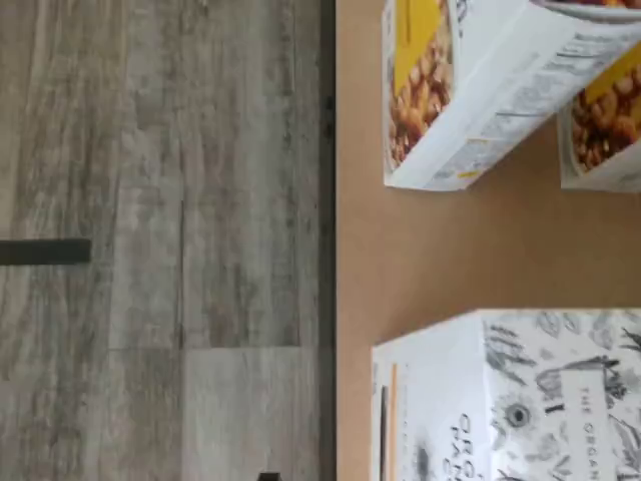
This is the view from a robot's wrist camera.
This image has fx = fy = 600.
From this vantage point, how far off is the spot at pixel [585, 103]? A rough figure will do. Answer: I'd say 0.40 m.
How far is the spot at pixel [163, 203] from where the picture was taken? A rough figure will do. Answer: The camera is 0.46 m from the spot at pixel [163, 203].
Depth reading at the spot at pixel [500, 218]? A rough figure will do. Answer: Depth: 0.41 m.
Is the spot at pixel [279, 168] less than 1 m away from where the picture was taken? Write 1 for yes and 0 for no. Answer: 1
In this photo, does the spot at pixel [201, 45] lie less than 0.21 m from the point the shot was taken from? Write 1 for yes and 0 for no. Answer: 0
Range to the spot at pixel [225, 428]? A rough figure will do. Answer: Around 0.43 m.
How far would I have to move to get from the spot at pixel [201, 45] to the spot at pixel [225, 428] in a straight line? A rough figure will do. Answer: ~0.30 m
